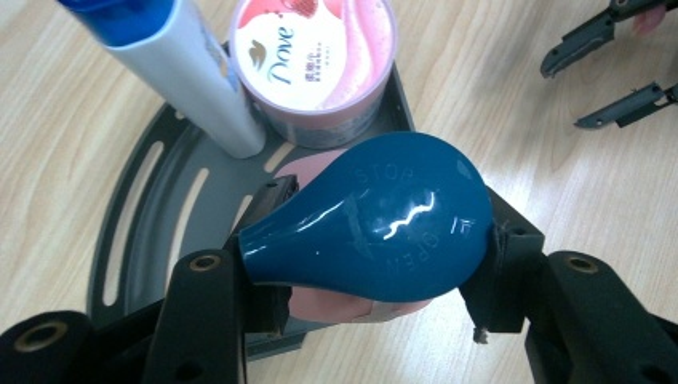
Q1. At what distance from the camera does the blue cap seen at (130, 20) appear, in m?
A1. 0.107 m.

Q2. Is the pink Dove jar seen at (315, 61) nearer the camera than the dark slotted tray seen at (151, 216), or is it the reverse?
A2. The pink Dove jar.

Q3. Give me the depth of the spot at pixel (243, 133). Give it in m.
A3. 0.216 m.

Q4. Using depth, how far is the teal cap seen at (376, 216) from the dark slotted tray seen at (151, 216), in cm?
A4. 23.2 cm.

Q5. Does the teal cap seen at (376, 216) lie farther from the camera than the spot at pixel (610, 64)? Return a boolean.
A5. False

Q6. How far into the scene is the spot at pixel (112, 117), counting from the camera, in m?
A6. 0.268 m.

